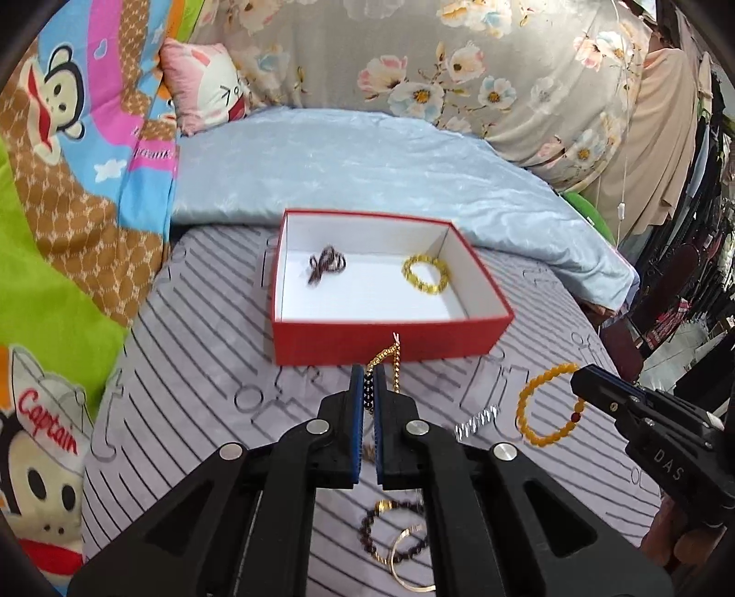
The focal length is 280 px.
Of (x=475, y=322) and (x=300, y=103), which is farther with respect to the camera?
(x=300, y=103)

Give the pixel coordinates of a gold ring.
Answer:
(407,565)

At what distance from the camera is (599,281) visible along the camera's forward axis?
51.3 cm

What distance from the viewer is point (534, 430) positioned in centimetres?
23.5

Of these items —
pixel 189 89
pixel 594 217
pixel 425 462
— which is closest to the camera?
pixel 425 462

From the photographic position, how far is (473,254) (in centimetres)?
32.8

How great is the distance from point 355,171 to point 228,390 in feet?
1.520

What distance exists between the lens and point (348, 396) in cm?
9.3

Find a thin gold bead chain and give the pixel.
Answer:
[390, 361]

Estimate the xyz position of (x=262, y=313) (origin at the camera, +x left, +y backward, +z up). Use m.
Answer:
(0.110, -0.283, -0.016)

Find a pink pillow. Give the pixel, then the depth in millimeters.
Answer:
[207, 87], 558 millimeters

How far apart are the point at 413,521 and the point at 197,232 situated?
441 mm

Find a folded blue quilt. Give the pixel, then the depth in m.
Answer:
(367, 161), 0.588 m

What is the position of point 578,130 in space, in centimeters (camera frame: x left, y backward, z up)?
(-91.5, -80.3, 72.9)

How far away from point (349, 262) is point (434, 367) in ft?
0.578

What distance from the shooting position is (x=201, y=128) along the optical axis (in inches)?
24.29

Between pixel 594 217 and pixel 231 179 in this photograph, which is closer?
pixel 231 179

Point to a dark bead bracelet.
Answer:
[327,266]

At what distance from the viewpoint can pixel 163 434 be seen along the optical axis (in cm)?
16.8

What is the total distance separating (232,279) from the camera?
307mm

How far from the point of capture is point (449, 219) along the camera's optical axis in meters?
0.439

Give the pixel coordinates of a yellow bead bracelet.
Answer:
[426,274]

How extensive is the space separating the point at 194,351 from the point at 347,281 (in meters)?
0.194
